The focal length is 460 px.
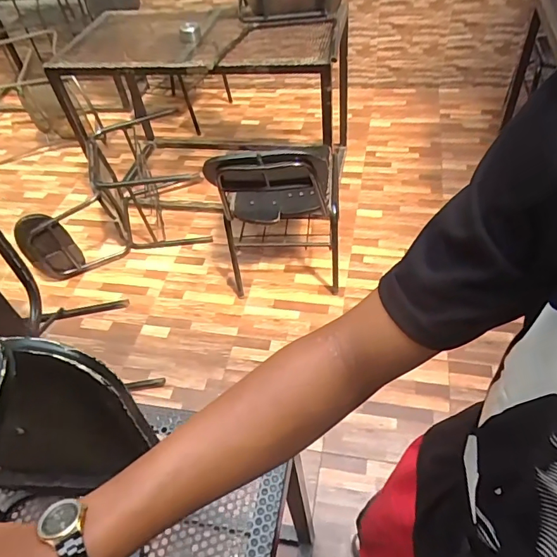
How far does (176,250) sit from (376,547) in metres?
1.588

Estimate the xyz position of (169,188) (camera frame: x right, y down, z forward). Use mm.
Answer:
(-549, -453, 2322)

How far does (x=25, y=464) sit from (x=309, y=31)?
8.001 feet

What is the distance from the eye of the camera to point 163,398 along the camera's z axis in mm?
1660

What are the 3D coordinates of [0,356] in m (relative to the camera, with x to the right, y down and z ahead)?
(-0.262, 0.073, 0.433)

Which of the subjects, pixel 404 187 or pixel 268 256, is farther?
pixel 404 187

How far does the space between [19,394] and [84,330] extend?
137.3 centimetres

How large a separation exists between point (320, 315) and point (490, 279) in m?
1.565

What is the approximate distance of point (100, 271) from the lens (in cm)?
204.3

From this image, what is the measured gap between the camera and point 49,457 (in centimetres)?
67.9

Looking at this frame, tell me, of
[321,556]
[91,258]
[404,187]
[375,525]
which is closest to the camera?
[375,525]

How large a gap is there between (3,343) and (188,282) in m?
1.548

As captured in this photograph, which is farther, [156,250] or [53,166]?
[53,166]

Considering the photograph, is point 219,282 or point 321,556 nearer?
point 321,556

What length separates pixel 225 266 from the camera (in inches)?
80.31

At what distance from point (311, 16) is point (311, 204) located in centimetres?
126.8

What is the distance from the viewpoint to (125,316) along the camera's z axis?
73.13 inches

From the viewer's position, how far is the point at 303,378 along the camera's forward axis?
0.357m

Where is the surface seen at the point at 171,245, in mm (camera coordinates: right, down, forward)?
(-498, -152, 2143)

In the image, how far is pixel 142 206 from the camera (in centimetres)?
219.8

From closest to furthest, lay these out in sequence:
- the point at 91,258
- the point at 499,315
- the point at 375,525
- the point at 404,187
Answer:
the point at 499,315, the point at 375,525, the point at 91,258, the point at 404,187

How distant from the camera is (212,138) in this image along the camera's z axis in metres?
2.645

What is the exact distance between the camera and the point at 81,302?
1994mm
